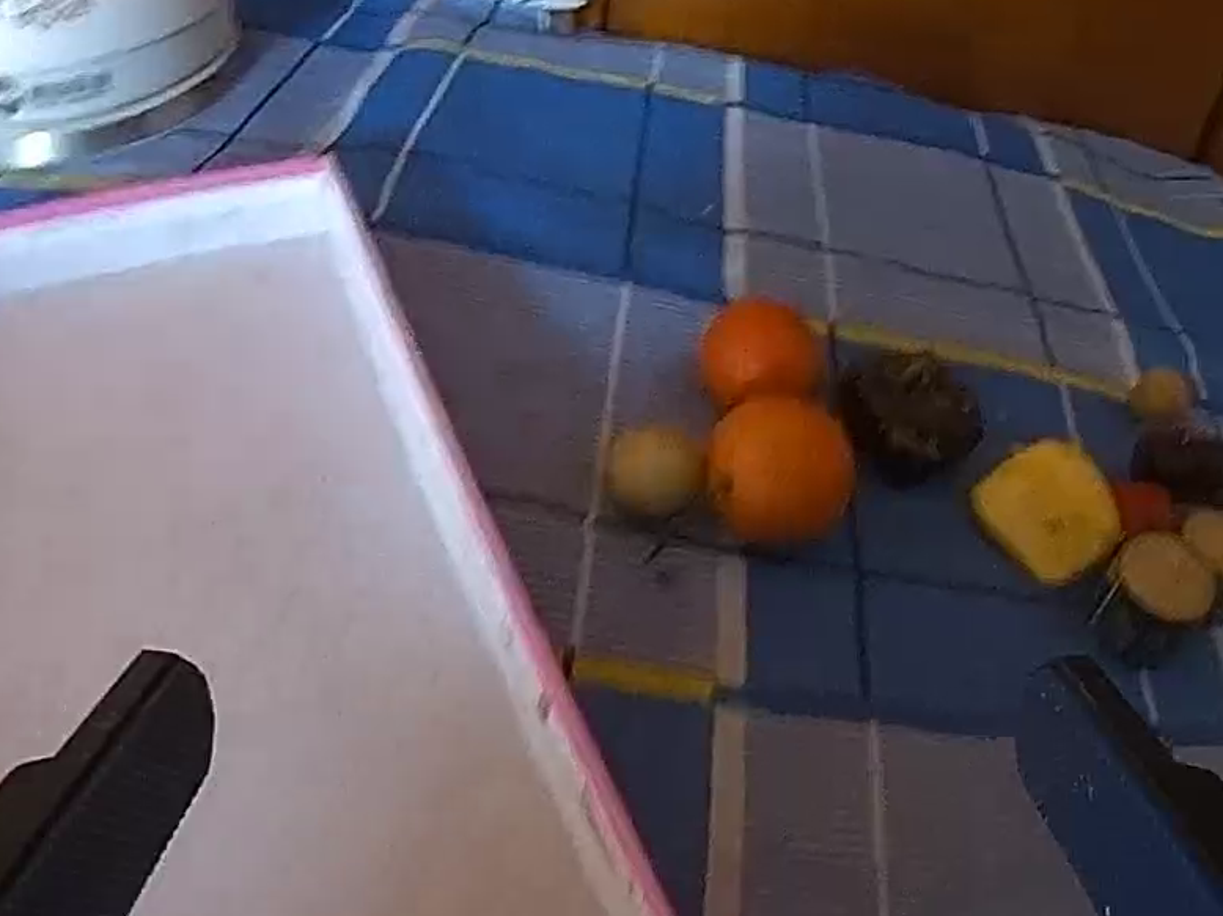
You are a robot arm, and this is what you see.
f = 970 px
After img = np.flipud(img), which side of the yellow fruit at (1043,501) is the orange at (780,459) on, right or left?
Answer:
left
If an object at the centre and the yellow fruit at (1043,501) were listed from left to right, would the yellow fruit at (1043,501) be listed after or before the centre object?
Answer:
after
